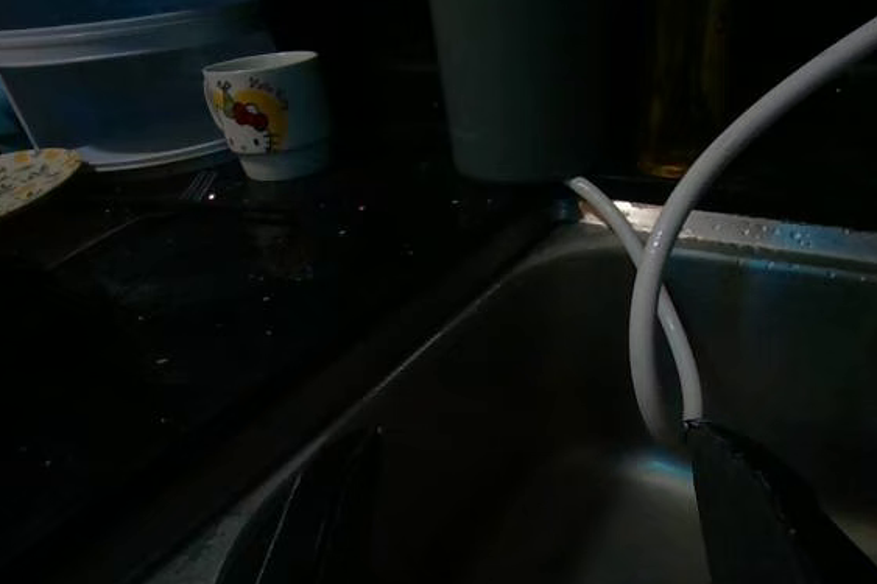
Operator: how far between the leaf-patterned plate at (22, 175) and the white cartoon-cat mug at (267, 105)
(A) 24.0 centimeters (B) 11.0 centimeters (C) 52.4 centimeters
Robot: (A)
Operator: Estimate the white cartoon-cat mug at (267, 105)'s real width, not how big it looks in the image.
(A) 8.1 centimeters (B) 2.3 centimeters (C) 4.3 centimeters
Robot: (A)
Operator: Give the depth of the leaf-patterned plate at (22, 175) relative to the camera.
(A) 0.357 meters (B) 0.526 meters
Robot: (B)
